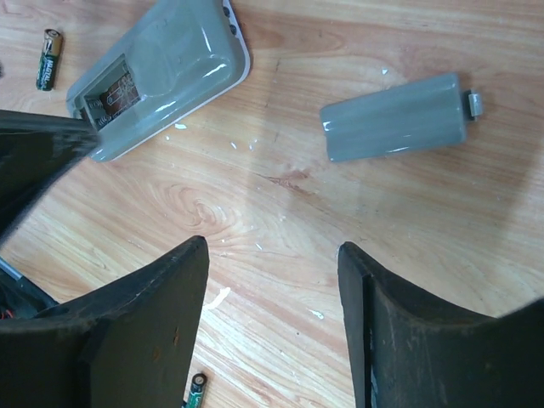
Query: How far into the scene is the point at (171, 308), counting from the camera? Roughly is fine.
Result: Looks like 10 cm.
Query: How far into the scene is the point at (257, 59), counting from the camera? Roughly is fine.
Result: Looks like 17 cm.
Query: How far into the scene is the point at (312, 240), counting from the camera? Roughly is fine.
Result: Looks like 18 cm.
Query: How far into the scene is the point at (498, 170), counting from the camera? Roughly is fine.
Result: Looks like 12 cm.
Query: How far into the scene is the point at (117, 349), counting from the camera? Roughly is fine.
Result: Looks like 7 cm.
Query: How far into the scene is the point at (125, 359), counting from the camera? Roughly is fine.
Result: Looks like 7 cm.
